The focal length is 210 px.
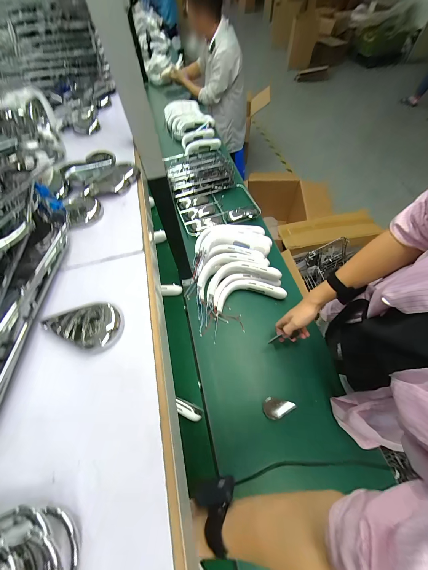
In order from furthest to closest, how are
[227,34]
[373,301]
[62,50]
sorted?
[227,34] > [62,50] > [373,301]

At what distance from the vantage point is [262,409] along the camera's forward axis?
1.842 feet

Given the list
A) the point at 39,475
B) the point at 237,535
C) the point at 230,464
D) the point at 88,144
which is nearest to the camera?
the point at 39,475

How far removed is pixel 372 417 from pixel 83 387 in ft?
1.71

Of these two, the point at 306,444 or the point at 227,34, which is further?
the point at 227,34

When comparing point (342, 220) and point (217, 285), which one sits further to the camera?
point (342, 220)

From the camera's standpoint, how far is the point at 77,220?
293 mm

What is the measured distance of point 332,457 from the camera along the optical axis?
47.6 centimetres

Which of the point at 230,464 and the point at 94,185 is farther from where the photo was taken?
the point at 230,464

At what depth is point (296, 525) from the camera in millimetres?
270

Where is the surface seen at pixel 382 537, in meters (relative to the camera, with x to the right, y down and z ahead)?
(0.149, 0.222, 0.188)

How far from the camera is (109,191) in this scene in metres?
0.31

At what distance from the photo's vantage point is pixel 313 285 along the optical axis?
1260 millimetres

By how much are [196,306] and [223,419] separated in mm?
322

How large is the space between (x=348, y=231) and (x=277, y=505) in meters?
1.47

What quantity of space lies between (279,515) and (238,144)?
2.48m

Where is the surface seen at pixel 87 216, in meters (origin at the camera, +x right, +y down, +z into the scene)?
(-0.176, -0.096, 0.296)

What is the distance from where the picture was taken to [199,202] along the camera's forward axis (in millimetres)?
1020

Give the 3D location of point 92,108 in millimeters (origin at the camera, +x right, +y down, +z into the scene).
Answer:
(-263, -382, 462)

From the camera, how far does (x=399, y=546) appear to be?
168 mm

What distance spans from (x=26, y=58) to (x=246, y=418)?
3.502 ft

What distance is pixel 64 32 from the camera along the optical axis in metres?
0.50

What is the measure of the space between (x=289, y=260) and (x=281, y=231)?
0.19 m
